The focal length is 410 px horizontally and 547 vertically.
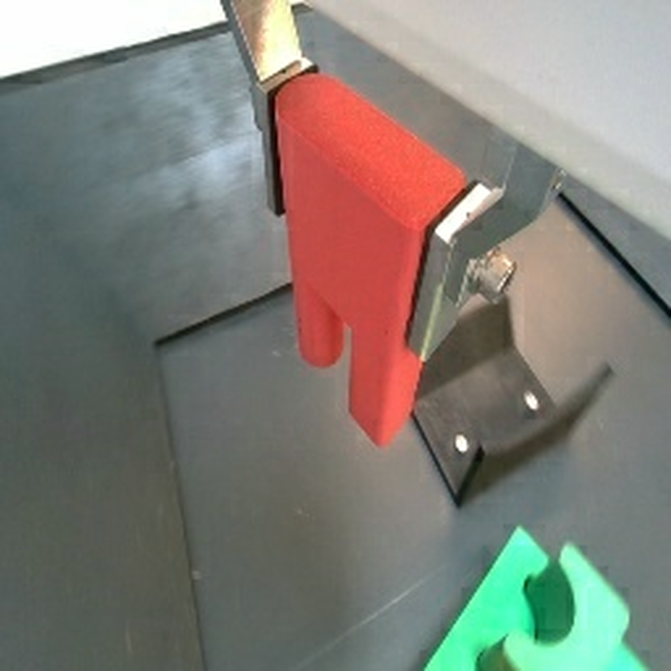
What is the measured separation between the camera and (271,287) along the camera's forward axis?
0.430 metres

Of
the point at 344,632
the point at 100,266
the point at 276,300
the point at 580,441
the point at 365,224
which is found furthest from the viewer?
the point at 276,300

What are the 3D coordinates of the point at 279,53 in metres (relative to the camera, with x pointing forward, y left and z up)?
(0.140, 0.017, 0.073)

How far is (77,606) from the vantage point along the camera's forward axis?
23.7 centimetres

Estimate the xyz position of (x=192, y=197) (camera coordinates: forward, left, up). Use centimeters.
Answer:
(40.3, 13.3, 10.4)

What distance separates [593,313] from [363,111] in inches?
15.65

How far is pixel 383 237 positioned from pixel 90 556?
249 mm

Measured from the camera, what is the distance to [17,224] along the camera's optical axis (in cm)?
34.8

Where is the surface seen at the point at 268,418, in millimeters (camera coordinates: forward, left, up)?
(372, 53, -54)

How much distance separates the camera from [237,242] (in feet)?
1.370

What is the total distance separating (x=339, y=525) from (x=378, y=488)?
0.040 metres

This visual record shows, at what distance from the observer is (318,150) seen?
12.5 centimetres

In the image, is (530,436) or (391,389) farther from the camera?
(530,436)

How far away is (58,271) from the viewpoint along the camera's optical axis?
1.167ft

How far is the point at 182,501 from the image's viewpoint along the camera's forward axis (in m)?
0.336

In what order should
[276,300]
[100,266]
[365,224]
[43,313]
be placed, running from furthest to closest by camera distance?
[276,300], [100,266], [43,313], [365,224]

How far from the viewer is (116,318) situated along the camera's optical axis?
1.248 ft

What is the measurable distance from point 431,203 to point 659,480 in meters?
0.357

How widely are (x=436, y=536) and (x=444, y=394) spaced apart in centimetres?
9.6

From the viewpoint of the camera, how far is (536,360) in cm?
39.8

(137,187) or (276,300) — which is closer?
(137,187)

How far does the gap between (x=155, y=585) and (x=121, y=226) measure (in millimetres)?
246

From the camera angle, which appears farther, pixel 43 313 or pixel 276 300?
pixel 276 300
